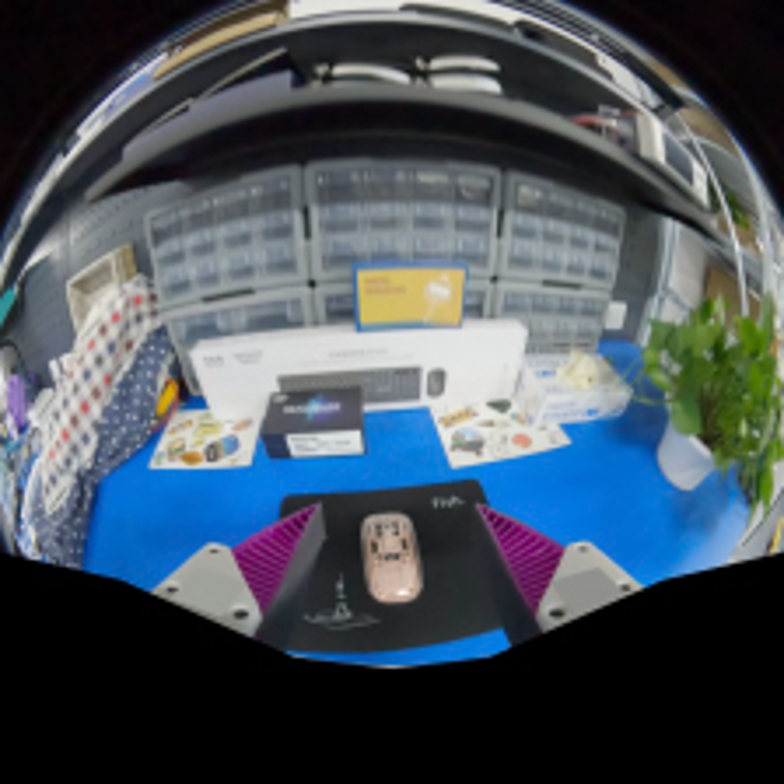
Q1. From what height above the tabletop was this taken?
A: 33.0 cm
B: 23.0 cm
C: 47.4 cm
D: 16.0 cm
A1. A

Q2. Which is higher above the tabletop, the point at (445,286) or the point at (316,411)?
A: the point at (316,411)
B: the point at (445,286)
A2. B

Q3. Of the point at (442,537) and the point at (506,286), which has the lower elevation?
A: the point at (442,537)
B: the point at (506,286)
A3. A

